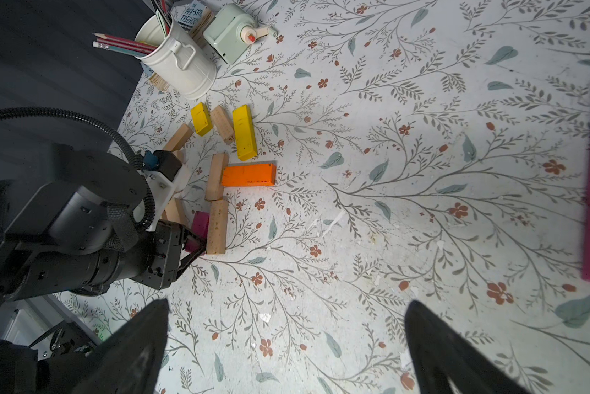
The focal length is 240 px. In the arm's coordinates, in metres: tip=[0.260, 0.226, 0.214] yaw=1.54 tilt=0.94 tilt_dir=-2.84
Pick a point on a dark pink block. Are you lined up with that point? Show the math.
Dark pink block: at (200, 221)
Where the gripper would land if lowered straight down: (362, 298)
Offset right in the image: about -0.235 m
Offset up in the image: about 0.098 m
Image right, in the arm's axes = (cos(yaw), sin(yaw)) = (cos(1.54), sin(1.54)) = (0.031, 1.000)
Image up, in the arm's axes = (-sin(yaw), cos(yaw)) = (-1.000, 0.031)
Move = offset right * image right + offset up * image up = -0.235 * (0.031, 1.000) + 0.098 * (-1.000, 0.031) = (-0.105, -0.232) m
New position = tip + move = (0.260, 0.226) + (-0.105, -0.232) = (0.155, -0.006) m
Distance to move = sqrt((-0.105)^2 + (-0.232)^2) = 0.255 m
Lined up (within 0.02 m)? 0.255 >= 0.02, so no
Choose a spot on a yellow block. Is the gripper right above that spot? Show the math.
Yellow block: at (247, 151)
Where the gripper would land if lowered straight down: (362, 298)
Offset right in the image: about -0.151 m
Offset up in the image: about 0.192 m
Image right, in the arm's axes = (cos(yaw), sin(yaw)) = (cos(1.54), sin(1.54)) = (0.031, 1.000)
Image up, in the arm's axes = (-sin(yaw), cos(yaw)) = (-1.000, 0.031)
Move = offset right * image right + offset up * image up = -0.151 * (0.031, 1.000) + 0.192 * (-1.000, 0.031) = (-0.197, -0.145) m
New position = tip + move = (0.260, 0.226) + (-0.197, -0.145) = (0.063, 0.081) m
Distance to move = sqrt((-0.197)^2 + (-0.145)^2) = 0.245 m
Lined up (within 0.02 m)? 0.245 >= 0.02, so no
